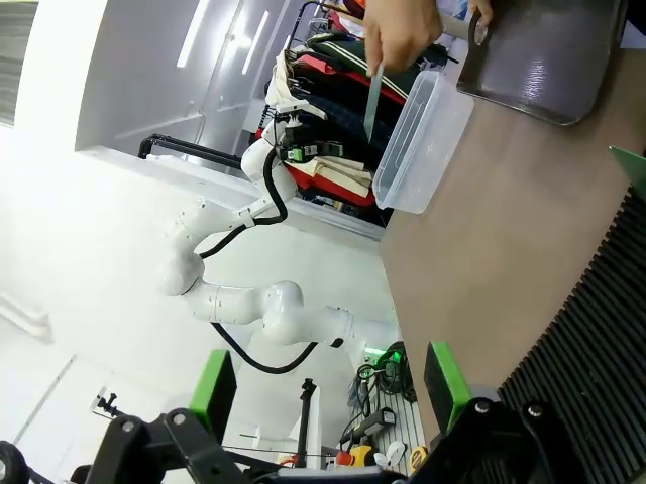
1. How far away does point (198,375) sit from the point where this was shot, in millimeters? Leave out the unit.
2596
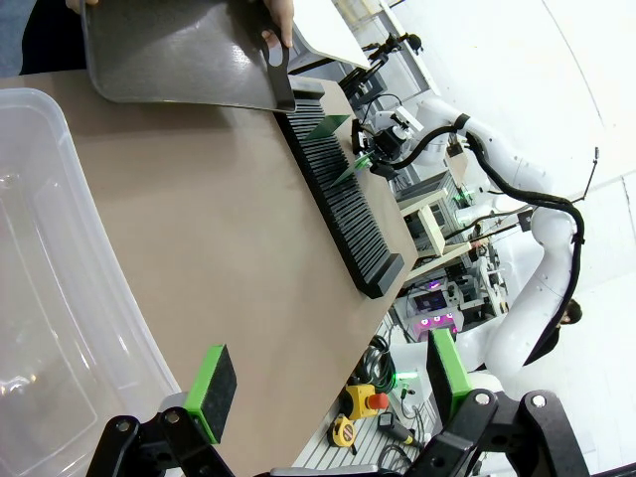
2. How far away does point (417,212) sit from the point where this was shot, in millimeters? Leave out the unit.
1939
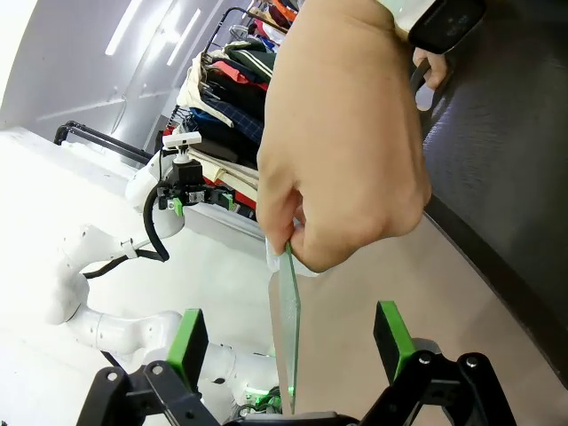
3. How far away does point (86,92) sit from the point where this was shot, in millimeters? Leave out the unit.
2430
